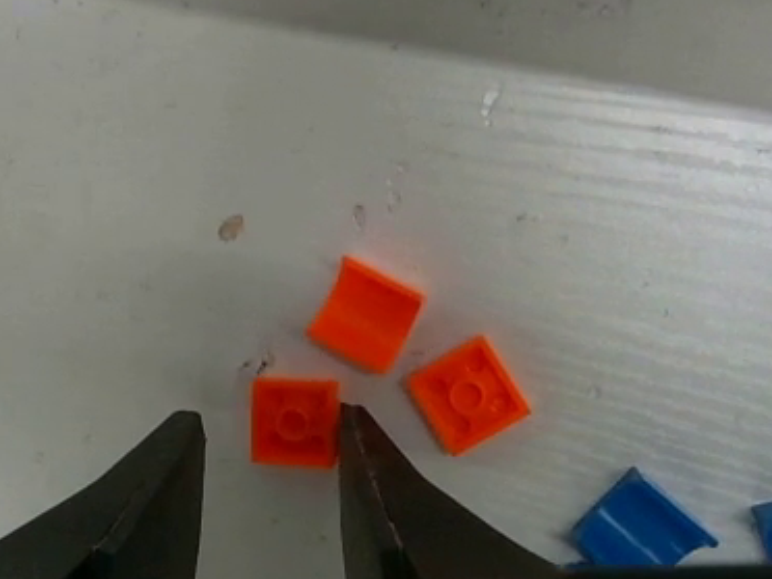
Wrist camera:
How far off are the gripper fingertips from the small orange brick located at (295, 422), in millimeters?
6 mm
